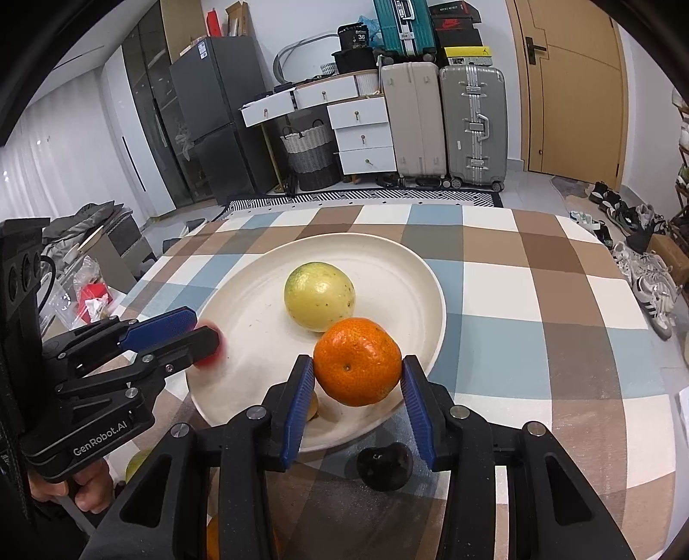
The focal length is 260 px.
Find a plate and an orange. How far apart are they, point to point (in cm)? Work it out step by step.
Plate: pixel (398, 290), depth ≈ 20.1 cm
Orange: pixel (357, 360), depth ≈ 10.3 cm
Difference across the image ≈ 4.4 cm
Depth difference = 20.1 − 10.3 = 9.8 cm
Distance = √(difference across the image² + depth difference²) = √(4.4² + 9.8²) = 10.7 cm
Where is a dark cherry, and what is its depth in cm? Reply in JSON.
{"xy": [386, 469], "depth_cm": 10.2}
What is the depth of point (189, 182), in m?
2.077
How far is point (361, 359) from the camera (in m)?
0.103
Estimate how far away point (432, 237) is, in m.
0.260
